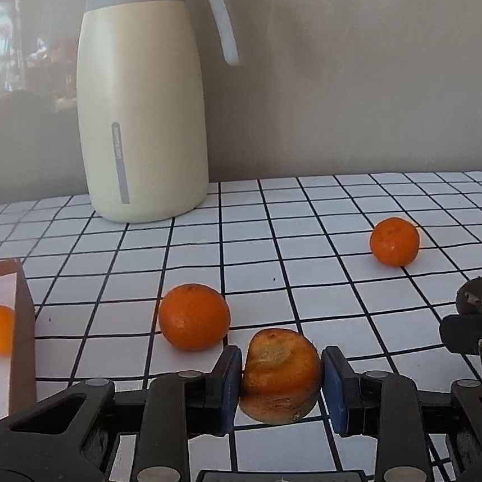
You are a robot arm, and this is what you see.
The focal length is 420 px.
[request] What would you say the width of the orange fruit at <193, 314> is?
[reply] 4.2 centimeters
